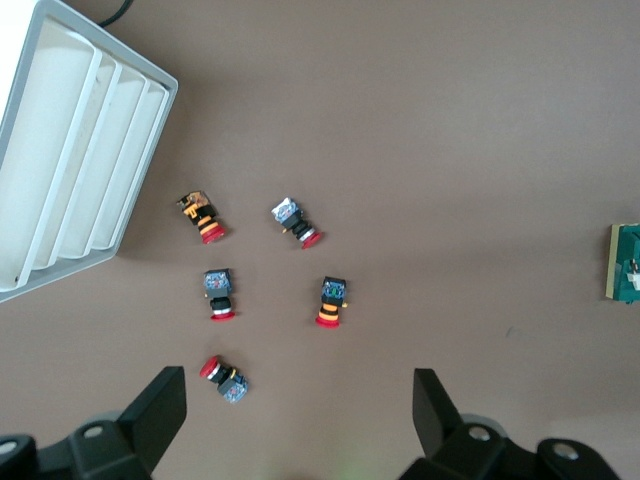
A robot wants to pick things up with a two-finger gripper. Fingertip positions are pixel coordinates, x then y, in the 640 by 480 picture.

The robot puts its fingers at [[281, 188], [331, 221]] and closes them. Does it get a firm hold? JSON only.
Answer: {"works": false, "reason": "slips"}

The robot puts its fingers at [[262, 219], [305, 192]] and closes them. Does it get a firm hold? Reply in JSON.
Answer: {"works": true}

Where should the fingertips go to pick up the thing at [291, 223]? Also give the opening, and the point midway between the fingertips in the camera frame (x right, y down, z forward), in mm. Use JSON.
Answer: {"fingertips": [[284, 234], [310, 210]], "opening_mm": 54, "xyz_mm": [-40, -34, 593]}

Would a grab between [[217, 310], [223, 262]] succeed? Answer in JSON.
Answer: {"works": false, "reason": "finger_hits_object"}

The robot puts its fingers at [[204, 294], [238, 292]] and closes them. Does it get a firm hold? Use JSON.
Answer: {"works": true}

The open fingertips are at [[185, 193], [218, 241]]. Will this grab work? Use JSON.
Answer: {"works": true}

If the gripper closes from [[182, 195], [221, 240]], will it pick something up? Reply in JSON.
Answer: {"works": true}

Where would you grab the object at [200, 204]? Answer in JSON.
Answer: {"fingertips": [[184, 193], [222, 239]]}

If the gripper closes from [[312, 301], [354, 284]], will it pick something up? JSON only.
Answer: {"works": true}

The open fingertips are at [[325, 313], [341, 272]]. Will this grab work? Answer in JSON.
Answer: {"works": false, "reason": "finger_hits_object"}

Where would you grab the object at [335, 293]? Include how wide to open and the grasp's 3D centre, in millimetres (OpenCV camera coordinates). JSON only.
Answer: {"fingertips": [[315, 298], [352, 304]], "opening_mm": 59, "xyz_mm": [17, 90, 618]}

